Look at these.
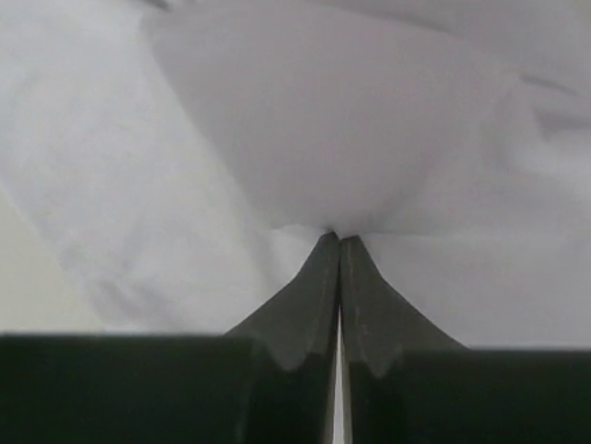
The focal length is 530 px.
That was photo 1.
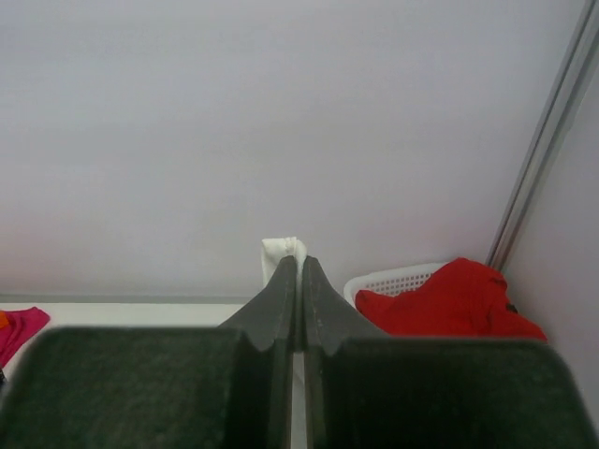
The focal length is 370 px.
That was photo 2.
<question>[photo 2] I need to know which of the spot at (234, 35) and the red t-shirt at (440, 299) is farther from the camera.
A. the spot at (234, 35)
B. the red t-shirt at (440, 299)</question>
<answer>B. the red t-shirt at (440, 299)</answer>
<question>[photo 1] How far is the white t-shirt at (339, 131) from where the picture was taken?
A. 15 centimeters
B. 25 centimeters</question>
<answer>B. 25 centimeters</answer>
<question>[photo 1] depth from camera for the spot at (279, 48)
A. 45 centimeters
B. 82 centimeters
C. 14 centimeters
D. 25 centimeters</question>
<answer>D. 25 centimeters</answer>
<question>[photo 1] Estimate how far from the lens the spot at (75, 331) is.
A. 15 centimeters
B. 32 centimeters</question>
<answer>B. 32 centimeters</answer>
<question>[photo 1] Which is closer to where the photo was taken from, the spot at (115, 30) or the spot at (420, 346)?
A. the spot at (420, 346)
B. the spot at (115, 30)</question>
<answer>A. the spot at (420, 346)</answer>
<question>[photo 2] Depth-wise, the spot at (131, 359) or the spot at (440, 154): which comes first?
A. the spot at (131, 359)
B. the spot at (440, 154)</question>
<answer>A. the spot at (131, 359)</answer>
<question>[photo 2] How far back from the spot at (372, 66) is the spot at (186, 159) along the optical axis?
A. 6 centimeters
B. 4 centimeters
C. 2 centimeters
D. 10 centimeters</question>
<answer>D. 10 centimeters</answer>
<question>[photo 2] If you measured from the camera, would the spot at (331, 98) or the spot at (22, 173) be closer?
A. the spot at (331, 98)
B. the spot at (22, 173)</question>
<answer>A. the spot at (331, 98)</answer>
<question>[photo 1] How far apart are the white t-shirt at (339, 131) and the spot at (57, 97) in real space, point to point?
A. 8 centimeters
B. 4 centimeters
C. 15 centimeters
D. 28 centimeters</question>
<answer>C. 15 centimeters</answer>
